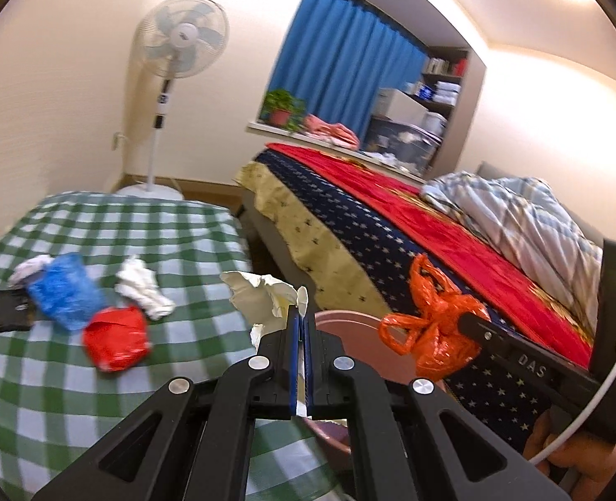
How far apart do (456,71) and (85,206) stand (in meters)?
3.164

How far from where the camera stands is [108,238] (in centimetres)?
33.8

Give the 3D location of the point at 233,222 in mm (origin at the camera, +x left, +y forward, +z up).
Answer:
(153, 510, 58)

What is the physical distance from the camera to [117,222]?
1.251ft

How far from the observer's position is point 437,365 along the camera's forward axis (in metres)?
0.183

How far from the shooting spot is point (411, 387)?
0.217 ft

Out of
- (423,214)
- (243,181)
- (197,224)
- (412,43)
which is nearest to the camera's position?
(197,224)

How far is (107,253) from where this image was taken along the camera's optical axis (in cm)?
30.4

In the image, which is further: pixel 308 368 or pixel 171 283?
pixel 171 283

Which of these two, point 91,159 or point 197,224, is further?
point 91,159

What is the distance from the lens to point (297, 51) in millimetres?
1732

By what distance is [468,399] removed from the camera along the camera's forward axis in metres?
0.276

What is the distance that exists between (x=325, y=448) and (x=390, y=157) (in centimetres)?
234.2

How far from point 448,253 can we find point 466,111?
2638 millimetres

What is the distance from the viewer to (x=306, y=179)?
72.3 centimetres

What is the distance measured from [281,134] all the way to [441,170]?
174.1 centimetres

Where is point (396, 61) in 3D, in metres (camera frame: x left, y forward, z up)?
(-0.991, 2.119, 2.073)

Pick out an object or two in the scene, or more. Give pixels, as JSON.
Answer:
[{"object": "checked cloth", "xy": [93, 393]}]
